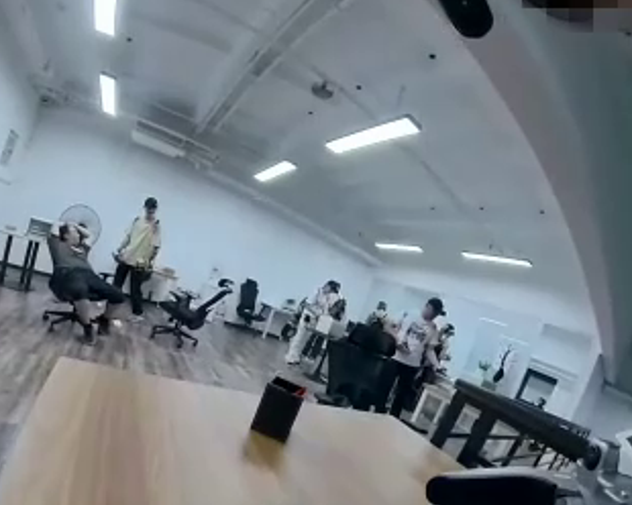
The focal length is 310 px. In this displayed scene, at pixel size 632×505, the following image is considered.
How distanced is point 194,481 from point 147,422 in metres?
0.178

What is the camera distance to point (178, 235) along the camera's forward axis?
6.061 metres

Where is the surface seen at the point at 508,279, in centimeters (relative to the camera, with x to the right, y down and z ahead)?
(388.5, 34.1, 587.0)

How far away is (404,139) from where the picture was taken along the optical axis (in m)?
4.686

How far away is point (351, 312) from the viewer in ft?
25.792

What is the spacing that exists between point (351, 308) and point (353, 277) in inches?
30.88

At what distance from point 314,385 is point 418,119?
397.8cm

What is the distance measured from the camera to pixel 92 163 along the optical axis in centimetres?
521.2

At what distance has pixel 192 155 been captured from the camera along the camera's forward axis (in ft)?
19.214

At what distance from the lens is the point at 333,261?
7.595 metres

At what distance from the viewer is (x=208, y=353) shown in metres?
3.929

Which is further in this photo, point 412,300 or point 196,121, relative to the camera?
point 412,300

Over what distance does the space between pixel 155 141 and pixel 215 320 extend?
3.826 metres

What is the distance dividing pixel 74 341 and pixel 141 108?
4.464m

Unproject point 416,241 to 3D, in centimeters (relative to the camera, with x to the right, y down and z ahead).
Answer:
(229.0, -31.9, 717.1)

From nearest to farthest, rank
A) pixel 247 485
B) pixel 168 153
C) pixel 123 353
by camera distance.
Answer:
1. pixel 247 485
2. pixel 123 353
3. pixel 168 153

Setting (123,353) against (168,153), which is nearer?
(123,353)

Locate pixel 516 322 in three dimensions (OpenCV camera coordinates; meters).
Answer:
(3.894, 1.107, 5.384)

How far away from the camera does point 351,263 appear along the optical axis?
7714 millimetres

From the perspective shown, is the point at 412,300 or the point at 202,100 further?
the point at 412,300

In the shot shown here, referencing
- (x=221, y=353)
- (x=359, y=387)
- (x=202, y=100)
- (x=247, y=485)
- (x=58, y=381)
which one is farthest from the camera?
(x=202, y=100)

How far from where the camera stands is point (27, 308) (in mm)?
2833

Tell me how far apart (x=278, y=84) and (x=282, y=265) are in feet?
12.804
